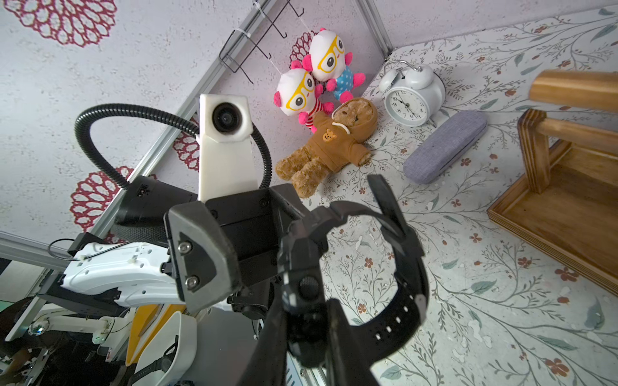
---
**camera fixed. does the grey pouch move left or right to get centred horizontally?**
left

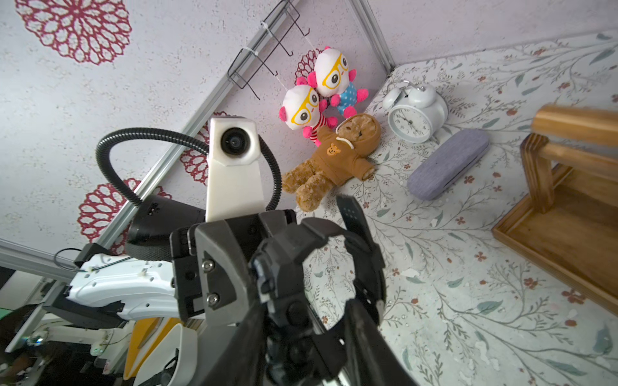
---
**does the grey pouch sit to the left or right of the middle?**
right

